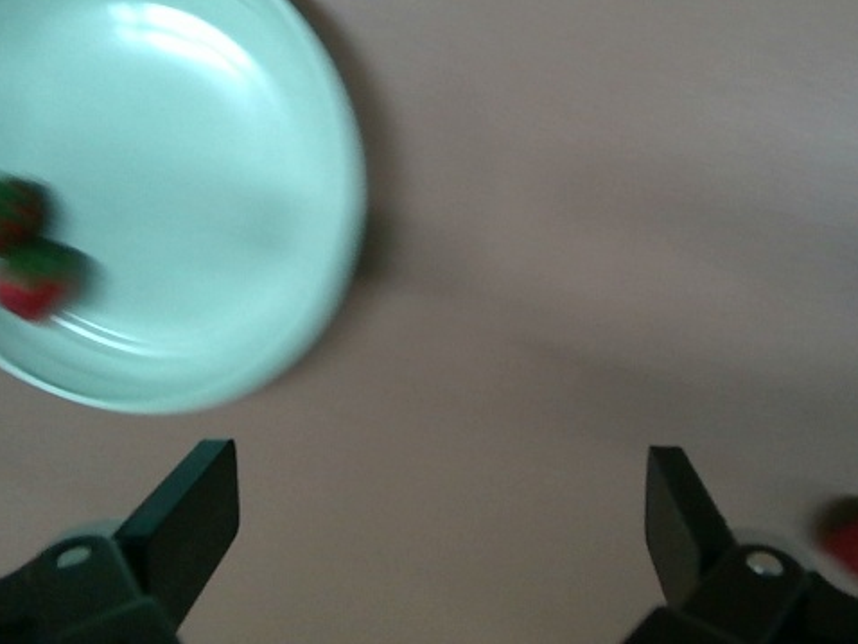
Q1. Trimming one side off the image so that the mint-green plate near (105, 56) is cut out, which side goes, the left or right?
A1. Left.

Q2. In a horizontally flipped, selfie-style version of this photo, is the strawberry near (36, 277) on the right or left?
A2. Right.

